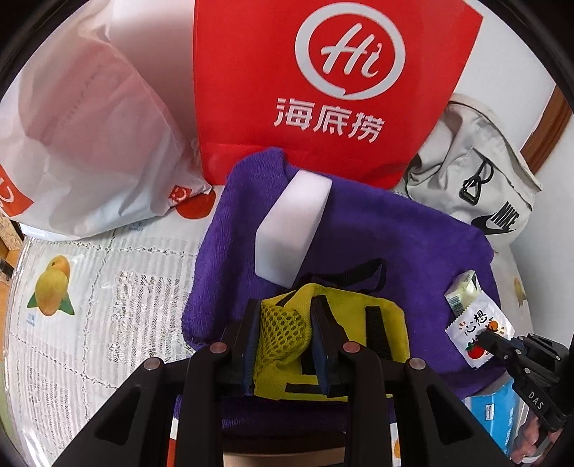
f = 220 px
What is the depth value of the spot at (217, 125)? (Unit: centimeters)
16.0 cm
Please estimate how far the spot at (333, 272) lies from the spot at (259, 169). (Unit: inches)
4.3 in
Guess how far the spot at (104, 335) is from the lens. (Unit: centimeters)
12.5 cm
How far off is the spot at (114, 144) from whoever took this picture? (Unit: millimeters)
106 mm
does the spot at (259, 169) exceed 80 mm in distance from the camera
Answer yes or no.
Yes
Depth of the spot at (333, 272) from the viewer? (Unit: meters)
0.186 m
